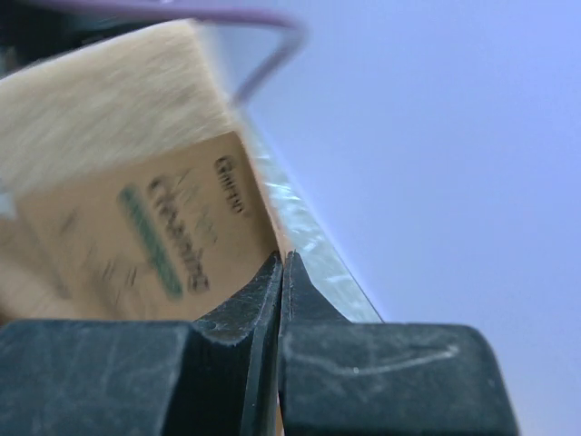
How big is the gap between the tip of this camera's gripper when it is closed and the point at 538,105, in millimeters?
414

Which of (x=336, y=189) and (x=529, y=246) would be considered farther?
(x=336, y=189)

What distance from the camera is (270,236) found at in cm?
15.5

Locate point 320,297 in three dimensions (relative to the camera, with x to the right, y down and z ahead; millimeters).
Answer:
(6, 22, 96)

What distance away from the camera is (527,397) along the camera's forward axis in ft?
1.708

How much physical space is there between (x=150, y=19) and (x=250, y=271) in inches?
8.28

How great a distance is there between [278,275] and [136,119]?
0.082m

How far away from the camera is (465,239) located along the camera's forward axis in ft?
1.695

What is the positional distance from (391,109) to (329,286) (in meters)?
0.313

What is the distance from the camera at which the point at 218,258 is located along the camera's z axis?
0.158 metres

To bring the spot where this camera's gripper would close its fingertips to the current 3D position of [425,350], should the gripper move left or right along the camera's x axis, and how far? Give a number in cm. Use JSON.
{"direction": "right", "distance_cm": 1.7}

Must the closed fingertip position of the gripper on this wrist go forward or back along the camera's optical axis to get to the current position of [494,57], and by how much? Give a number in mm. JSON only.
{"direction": "forward", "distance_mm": 277}

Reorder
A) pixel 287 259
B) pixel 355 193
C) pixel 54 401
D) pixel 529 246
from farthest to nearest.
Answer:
1. pixel 355 193
2. pixel 529 246
3. pixel 287 259
4. pixel 54 401

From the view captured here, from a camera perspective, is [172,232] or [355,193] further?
[355,193]

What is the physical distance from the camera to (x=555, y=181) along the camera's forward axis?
0.421 metres

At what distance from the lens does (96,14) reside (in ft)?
0.783

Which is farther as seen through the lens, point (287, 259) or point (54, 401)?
point (287, 259)

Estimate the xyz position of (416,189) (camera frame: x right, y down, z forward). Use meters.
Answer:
(0.182, -0.041, 0.546)

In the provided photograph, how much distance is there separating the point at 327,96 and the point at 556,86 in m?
0.323

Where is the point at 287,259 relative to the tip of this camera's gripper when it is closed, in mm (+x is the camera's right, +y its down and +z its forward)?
(2, -2, -16)

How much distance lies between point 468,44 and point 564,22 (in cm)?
9.5

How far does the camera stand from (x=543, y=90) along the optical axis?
0.403m

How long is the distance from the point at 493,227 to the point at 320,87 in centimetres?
35.0

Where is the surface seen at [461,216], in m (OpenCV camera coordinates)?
(0.236, 0.001, 0.510)

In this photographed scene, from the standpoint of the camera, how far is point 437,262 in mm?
557

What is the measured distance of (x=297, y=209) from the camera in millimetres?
683

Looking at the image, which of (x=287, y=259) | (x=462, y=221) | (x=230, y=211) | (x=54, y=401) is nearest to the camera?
(x=54, y=401)
